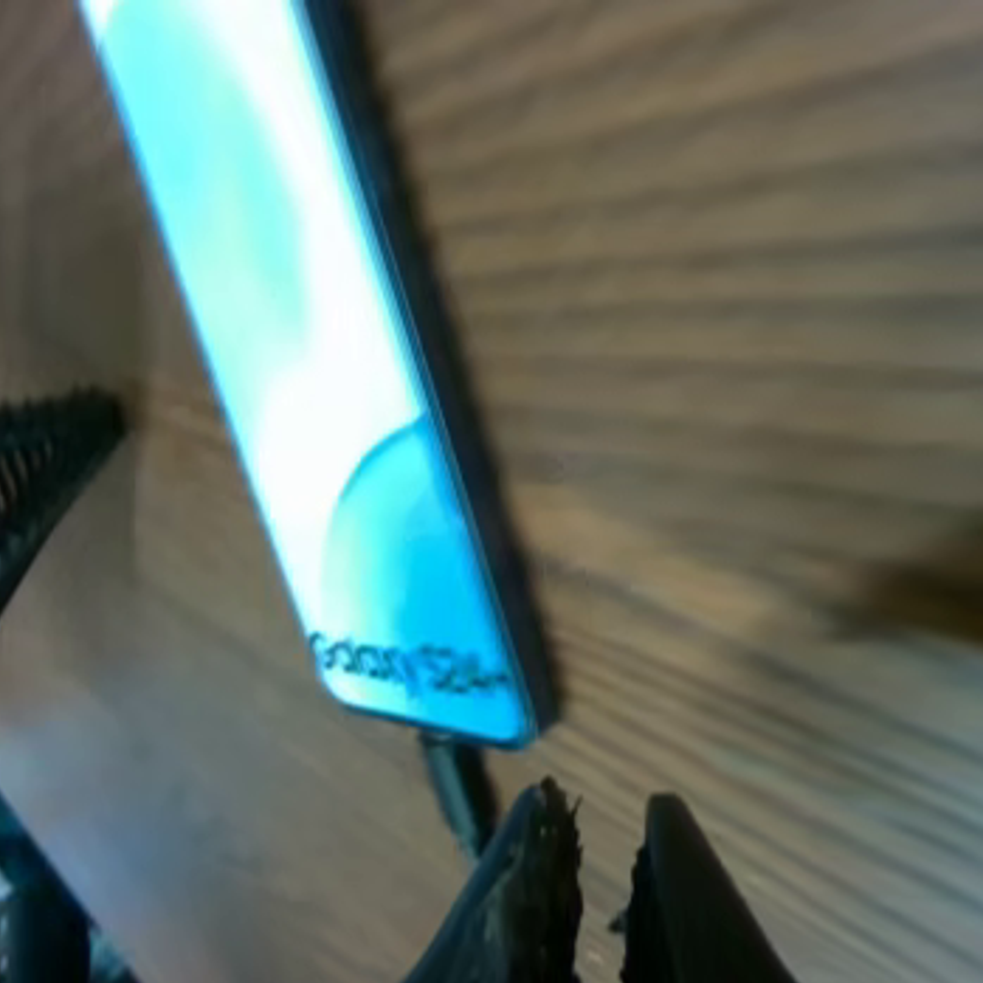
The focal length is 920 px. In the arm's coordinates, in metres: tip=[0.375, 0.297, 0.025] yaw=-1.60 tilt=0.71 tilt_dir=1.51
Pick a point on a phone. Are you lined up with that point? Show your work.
Phone: pixel (308, 398)
Spot straight below the gripper: (794, 694)
Gap right in the image ~ -0.095 m
Gap up in the image ~ 0.022 m
Image right, in the arm's axes = (cos(yaw), sin(yaw)) = (cos(-1.60), sin(-1.60)) = (-0.029, -1.000)
Image up, in the arm's axes = (-sin(yaw), cos(yaw)) = (1.000, -0.029)
Move = gap right * image right + gap up * image up = -0.095 * (-0.029, -1.000) + 0.022 * (1.000, -0.029) = (0.025, 0.094) m
Goal = tip + move = (0.375, 0.297) + (0.025, 0.094) = (0.400, 0.391) m
Length of the move = sqrt(0.025**2 + 0.094**2) = 0.097 m
Lined up (within 0.02 m)? 0.097 >= 0.02, so no
